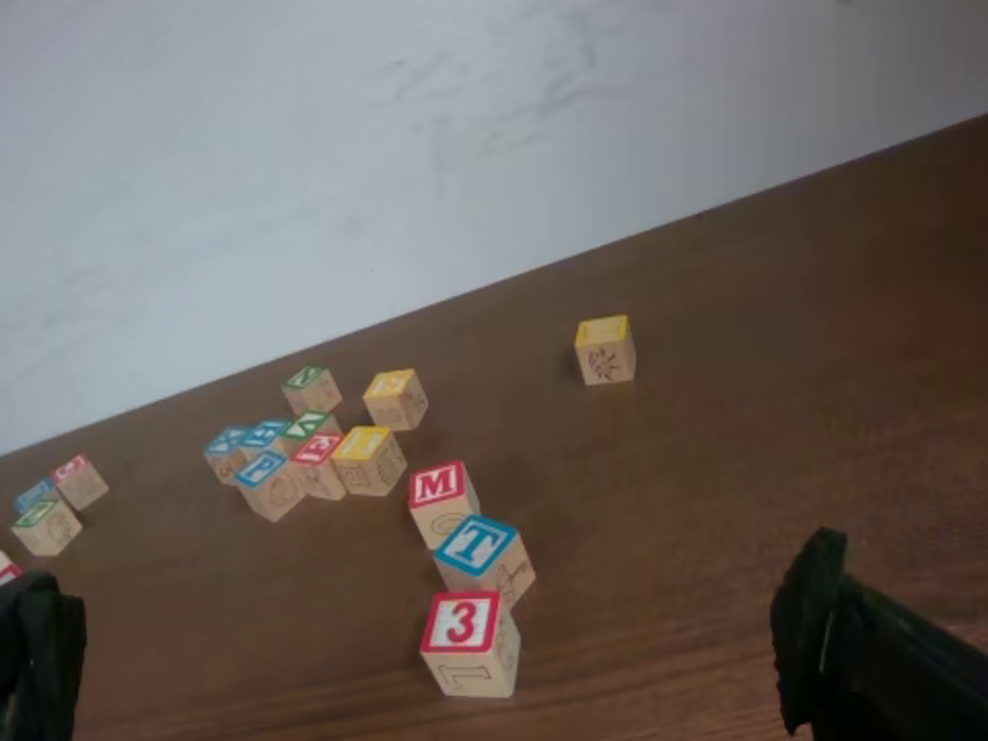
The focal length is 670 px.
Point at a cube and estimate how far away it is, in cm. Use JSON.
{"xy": [480, 556], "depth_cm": 29.9}
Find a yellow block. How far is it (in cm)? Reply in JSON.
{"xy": [600, 330], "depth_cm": 42.5}
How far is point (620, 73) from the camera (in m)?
0.541
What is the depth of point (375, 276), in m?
0.627
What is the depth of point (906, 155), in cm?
53.6
